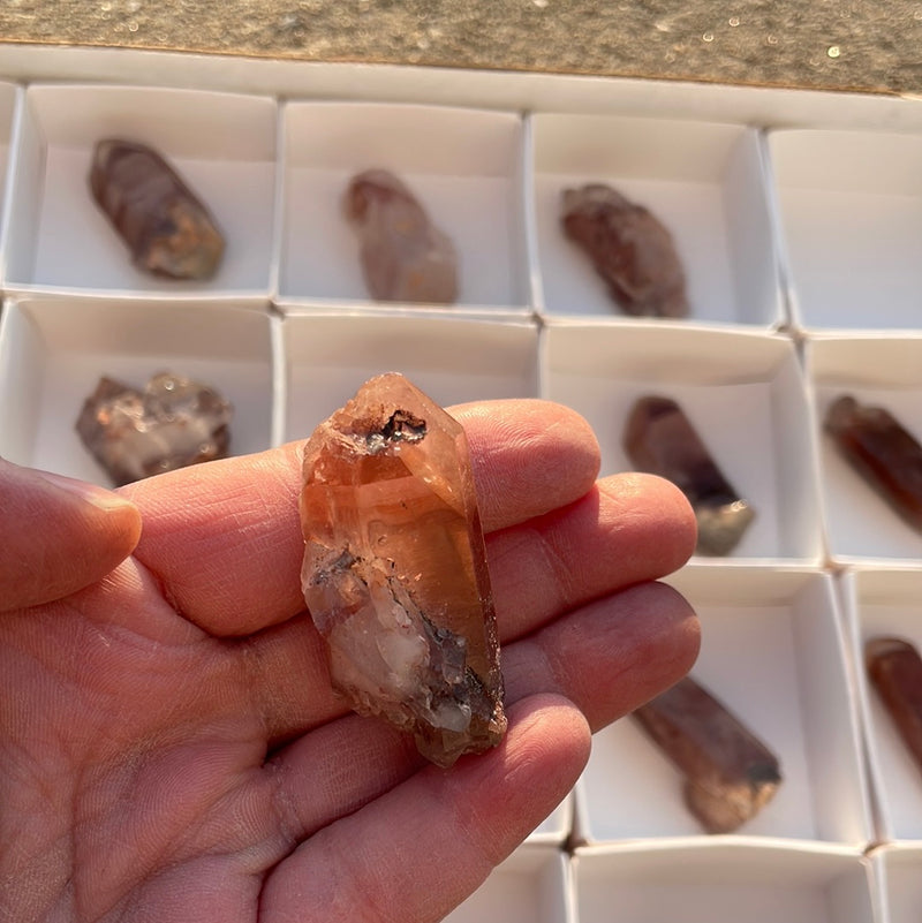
Where along the depth axis is the reddish mineral specimen at (401,570), counting from the camera, in mm?
=> approximately 222 millimetres
Work out how far the spot at (4,618) is from the camera's viewpoint. Report lengths in mm.
=> approximately 217 millimetres
Depth to the spot at (799,448), please. Report lengths in mm.
=> approximately 303 millimetres
How far does the spot at (353,483) lie from the point of view of this shot, in mm?
=> approximately 218 millimetres
Please estimate how far the reddish mineral specimen at (401,570) lies from the spot at (4,618). Report lengths in mm.
=> approximately 57 millimetres
How much distance separates the camera from the spot at (332,740), in mm?
=> approximately 231 millimetres
In the actual world, the spot at (353,483) is how far from the spot at (332,740), in mm?
=> approximately 42 millimetres
